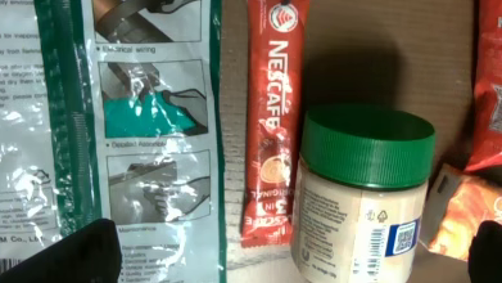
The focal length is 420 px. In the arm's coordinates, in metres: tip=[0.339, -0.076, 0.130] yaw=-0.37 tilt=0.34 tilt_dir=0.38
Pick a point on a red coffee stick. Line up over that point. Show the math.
Red coffee stick: at (272, 108)
Going straight down, the gripper lands at: (225, 100)
Gap right in the picture ≈ 0.024 m
Gap up in the picture ≈ -0.003 m
Picture right, in the arm's axes = (cos(yaw), sin(yaw)) = (cos(-0.37), sin(-0.37)) = (0.932, -0.362)
Picture up, in the arm's axes = (-sin(yaw), cos(yaw)) = (0.362, 0.932)
Move = gap right · picture right + gap up · picture up = 0.024 · (0.932, -0.362) + (-0.003) · (0.362, 0.932) = (0.021, -0.011) m
Goal = tip + move = (0.339, -0.076) + (0.021, -0.011) = (0.360, -0.087) m
Distance to move = √(0.021² + (-0.011)²) = 0.024 m
Lined up already (within 0.02 m)? 0.024 ≥ 0.02, so no
